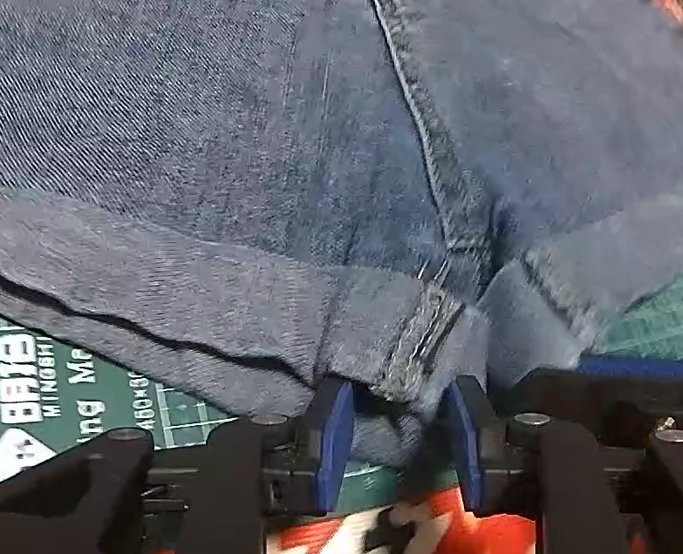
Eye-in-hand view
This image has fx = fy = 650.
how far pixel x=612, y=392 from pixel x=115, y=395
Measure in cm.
Approximately 12.3 cm.
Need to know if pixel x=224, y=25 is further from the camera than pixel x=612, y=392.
Yes.
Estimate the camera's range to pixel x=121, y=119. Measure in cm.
Approximately 19.2 cm.
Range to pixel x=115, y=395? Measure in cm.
Approximately 16.0 cm.
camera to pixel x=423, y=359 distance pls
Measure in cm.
Approximately 16.8 cm.
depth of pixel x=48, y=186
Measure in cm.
Approximately 17.3 cm.
